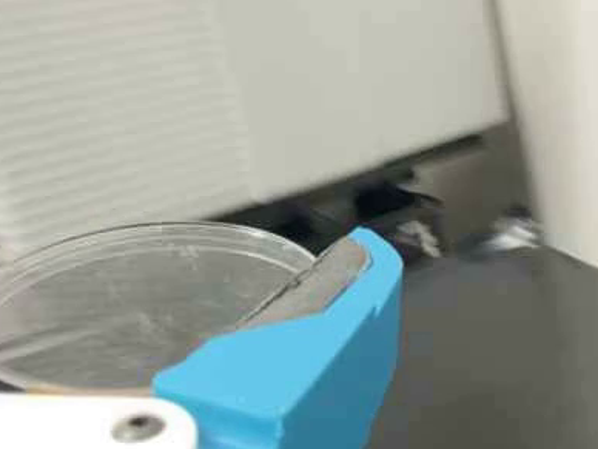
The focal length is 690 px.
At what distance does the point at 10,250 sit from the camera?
34.6 centimetres

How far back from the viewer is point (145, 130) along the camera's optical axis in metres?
0.358

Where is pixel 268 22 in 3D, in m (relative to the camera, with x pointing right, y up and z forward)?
(-0.016, 0.109, 0.374)

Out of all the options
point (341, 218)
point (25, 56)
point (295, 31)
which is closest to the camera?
point (25, 56)

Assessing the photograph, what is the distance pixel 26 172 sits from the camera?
33.9 cm

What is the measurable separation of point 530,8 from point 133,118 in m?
0.244

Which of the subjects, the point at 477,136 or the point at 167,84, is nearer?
the point at 167,84

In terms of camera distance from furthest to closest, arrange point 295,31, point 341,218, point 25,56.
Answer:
point 341,218 > point 295,31 > point 25,56

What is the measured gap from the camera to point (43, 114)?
336 millimetres

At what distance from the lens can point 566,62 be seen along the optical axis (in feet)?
1.295

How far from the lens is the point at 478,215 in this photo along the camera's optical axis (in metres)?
0.510

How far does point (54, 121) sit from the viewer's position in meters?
0.339

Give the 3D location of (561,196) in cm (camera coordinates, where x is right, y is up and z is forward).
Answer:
(17.0, 1.8, 43.8)

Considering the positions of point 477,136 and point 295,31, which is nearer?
point 295,31

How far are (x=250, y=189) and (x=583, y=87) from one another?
0.201 m

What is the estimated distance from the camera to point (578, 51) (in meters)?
0.382

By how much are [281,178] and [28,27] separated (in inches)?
5.82

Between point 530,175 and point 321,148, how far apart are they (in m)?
0.156

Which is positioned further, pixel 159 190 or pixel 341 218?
pixel 341 218

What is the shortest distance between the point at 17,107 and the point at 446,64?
0.819 feet

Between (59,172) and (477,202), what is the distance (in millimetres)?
301

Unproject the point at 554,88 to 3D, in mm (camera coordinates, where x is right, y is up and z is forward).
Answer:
(156, 83, 412)

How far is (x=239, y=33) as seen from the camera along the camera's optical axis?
368 mm
